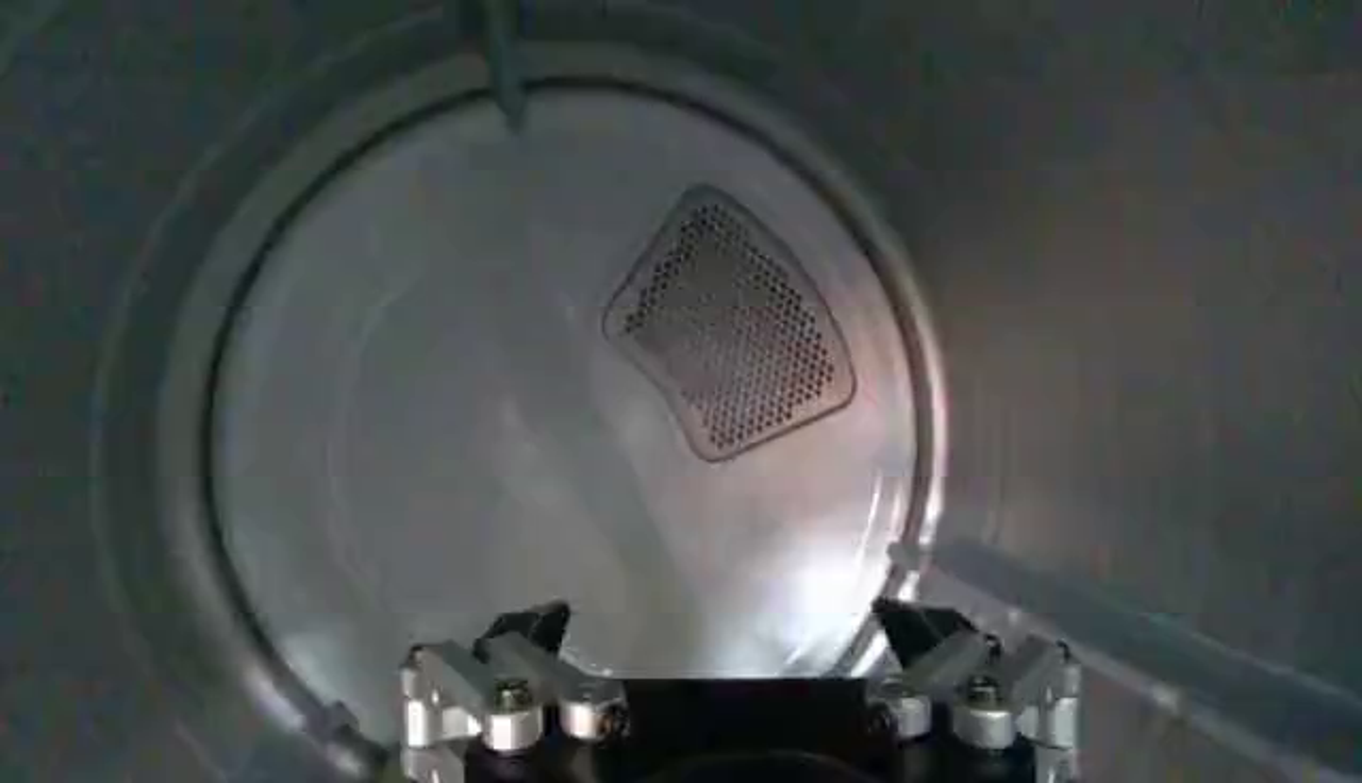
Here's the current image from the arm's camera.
width of the perforated vent at pixel (731,322) in scene: 8.2 in.
depth of the perforated vent at pixel (731,322): 23.8 in.
